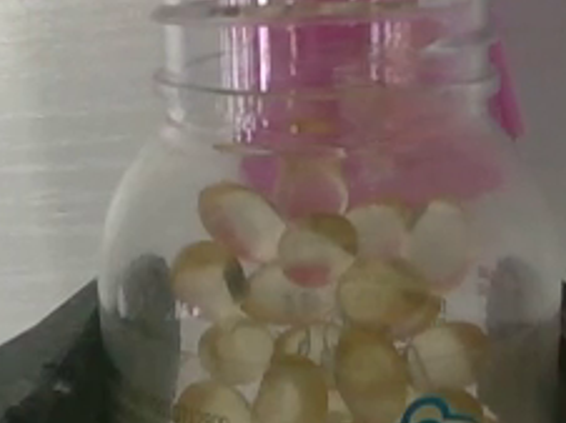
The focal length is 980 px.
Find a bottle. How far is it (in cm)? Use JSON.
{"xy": [331, 279], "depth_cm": 8.9}
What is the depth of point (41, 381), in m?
0.09
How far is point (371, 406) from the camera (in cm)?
8.9
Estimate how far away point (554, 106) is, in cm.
16.4
